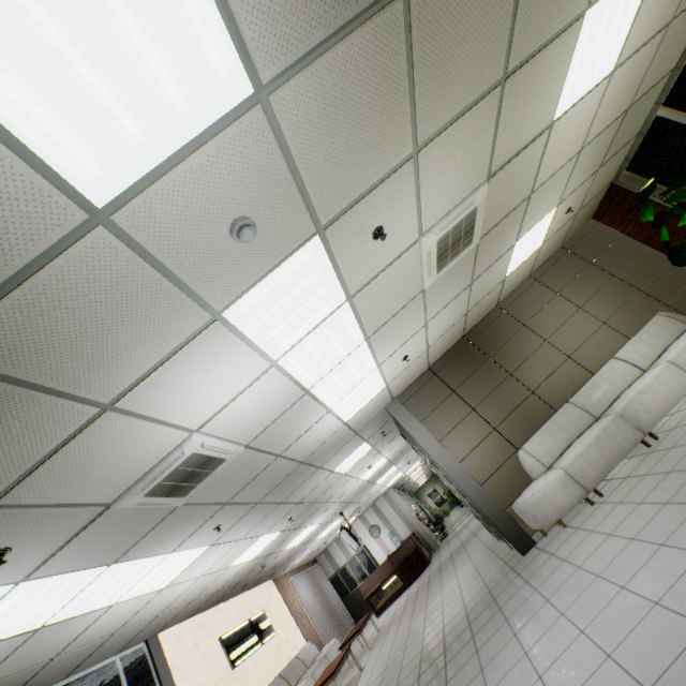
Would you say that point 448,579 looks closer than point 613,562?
No

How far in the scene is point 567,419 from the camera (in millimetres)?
5945

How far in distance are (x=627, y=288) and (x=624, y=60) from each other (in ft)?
14.2

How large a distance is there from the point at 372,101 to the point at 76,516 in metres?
4.05

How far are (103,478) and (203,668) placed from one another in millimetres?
7756

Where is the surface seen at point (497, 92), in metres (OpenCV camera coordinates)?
(1.30, -2.10, 2.88)

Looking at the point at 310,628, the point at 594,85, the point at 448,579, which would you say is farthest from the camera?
the point at 310,628

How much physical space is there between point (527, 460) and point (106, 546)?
20.0ft

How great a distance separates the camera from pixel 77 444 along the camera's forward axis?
8.14 feet

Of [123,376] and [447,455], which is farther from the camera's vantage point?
[447,455]

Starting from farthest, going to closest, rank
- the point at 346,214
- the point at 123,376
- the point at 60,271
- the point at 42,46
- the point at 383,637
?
the point at 383,637
the point at 346,214
the point at 123,376
the point at 60,271
the point at 42,46

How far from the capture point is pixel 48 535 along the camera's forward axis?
116 inches

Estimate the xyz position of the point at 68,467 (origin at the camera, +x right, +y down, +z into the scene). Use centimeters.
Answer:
(-206, 94, 257)

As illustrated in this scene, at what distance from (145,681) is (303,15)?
10022 millimetres

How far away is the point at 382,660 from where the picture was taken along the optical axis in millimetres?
7172

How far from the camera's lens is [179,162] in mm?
1722

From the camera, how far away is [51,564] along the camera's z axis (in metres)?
3.24

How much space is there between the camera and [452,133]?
2859mm

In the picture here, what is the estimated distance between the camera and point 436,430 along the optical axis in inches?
260

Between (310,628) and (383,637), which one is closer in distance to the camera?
(383,637)

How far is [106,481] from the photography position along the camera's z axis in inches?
117

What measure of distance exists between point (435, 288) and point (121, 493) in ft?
14.0

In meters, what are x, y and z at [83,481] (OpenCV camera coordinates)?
(-2.10, 1.12, 2.78)
